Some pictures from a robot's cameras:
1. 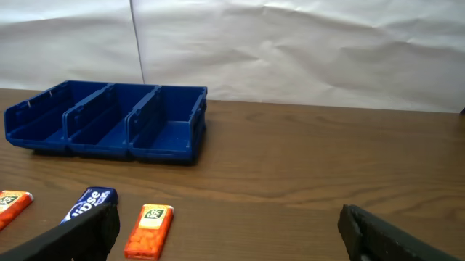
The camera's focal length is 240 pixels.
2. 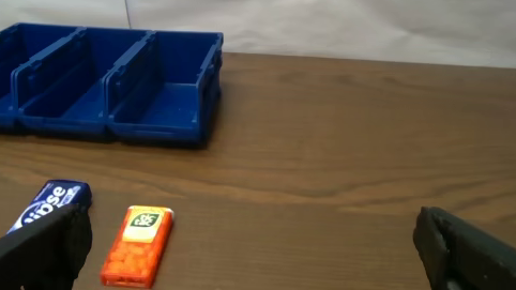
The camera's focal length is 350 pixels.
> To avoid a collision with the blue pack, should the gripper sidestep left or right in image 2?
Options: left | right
right
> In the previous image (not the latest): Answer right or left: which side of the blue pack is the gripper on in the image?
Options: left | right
right
